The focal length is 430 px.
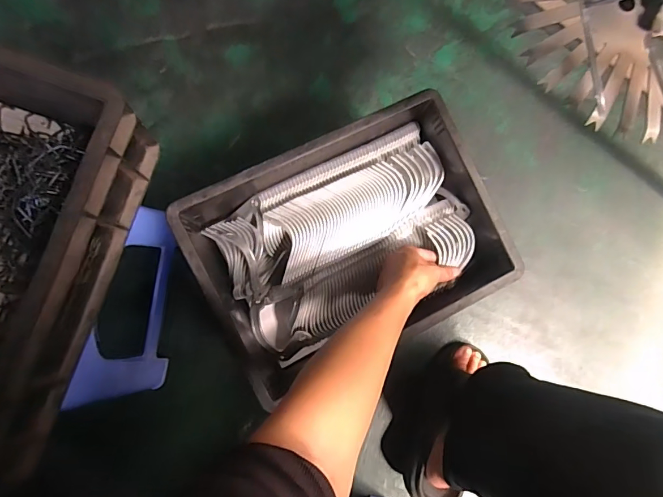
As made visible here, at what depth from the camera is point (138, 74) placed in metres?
0.699

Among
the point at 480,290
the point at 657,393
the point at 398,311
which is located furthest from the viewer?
the point at 657,393

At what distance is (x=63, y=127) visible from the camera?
427 millimetres

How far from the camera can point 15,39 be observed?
0.669 meters

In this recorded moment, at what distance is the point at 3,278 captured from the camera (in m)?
0.416

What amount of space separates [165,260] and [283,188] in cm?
21.3

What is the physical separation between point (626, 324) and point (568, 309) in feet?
0.362

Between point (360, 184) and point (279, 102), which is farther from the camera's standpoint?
point (279, 102)

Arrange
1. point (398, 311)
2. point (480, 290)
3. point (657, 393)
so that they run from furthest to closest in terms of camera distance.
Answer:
1. point (657, 393)
2. point (480, 290)
3. point (398, 311)

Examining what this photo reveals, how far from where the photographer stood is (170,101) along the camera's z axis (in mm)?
702

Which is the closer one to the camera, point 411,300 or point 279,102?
point 411,300

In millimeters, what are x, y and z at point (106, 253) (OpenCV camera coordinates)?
(-210, 5, 417)

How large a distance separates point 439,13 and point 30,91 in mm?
645

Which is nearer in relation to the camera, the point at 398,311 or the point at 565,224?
the point at 398,311

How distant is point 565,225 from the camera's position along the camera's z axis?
0.729m

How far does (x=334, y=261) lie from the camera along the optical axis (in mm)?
526

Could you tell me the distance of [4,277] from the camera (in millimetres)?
416

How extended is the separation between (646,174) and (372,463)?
2.331 ft

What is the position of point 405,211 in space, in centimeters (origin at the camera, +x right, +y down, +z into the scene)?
(9.4, -4.6, 52.8)

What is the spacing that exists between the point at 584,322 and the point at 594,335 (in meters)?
0.029

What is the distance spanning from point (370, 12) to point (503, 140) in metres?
0.321

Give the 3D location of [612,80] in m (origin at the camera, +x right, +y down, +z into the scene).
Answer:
(0.197, -0.118, 0.285)

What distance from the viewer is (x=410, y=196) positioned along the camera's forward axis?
52.7cm
